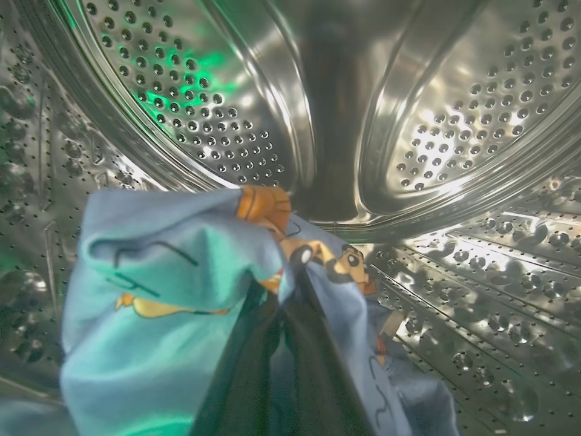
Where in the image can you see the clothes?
(168, 303)

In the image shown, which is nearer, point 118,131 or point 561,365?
point 561,365

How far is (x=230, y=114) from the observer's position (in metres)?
0.28

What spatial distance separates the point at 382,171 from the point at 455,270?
0.12 m

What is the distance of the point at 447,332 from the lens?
0.25 meters

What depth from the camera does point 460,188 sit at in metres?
0.30

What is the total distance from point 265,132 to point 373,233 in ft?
0.54

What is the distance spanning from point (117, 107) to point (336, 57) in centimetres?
19.9

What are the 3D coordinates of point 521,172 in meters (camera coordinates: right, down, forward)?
(0.211, -0.042, 0.265)

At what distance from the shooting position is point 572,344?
192 millimetres

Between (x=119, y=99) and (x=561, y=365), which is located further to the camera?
(x=119, y=99)

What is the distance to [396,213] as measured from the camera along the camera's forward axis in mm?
325

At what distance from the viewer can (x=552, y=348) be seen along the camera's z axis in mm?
198

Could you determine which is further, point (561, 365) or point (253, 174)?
point (253, 174)

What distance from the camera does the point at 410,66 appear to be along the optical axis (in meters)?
0.24

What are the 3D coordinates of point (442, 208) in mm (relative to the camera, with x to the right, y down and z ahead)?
(158, -9, 308)

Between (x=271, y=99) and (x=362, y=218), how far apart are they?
0.16 meters

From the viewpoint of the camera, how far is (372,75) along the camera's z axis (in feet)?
0.80
